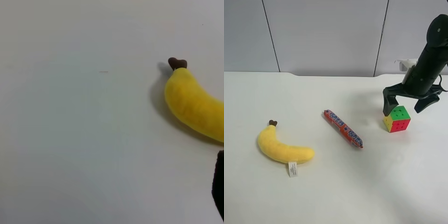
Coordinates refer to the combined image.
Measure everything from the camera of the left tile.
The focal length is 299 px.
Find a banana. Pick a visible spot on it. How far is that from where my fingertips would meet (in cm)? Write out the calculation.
Where the fingertips would meet: pixel (91, 176), depth ≈ 12.0 cm
Banana: pixel (198, 106), depth ≈ 37.6 cm
Ahead = object depth - fingertip depth = 37.6 - 12.0 = 25.6 cm
Right of the fingertips ≈ 14.2 cm
Down from the fingertips ≈ -2.8 cm
Distance = √(ahead² + right² + down²) = √(25.6² + 14.2² + (-2.8)²) = 29.4 cm
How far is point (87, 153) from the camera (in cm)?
38.2
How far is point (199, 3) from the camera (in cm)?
54.5
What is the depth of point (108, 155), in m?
0.381
